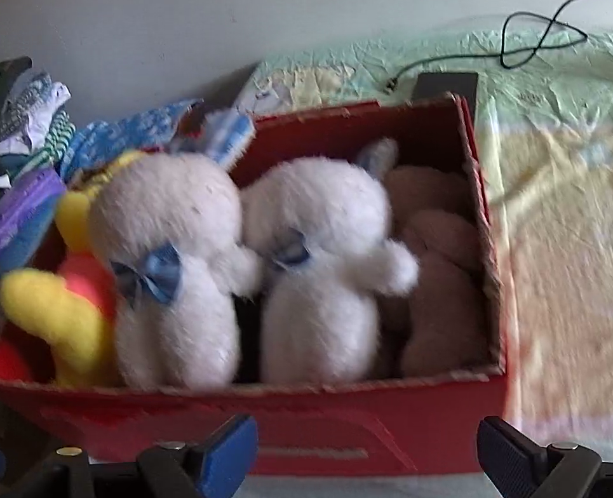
Question: How much greater is the camera distance to the point at <404, 9> than to the point at <593, 256>?
Answer: about 300 mm

Question: Q: distance between the point at <542, 384> and the brownish plush near <437, 274>?
Answer: about 121 mm

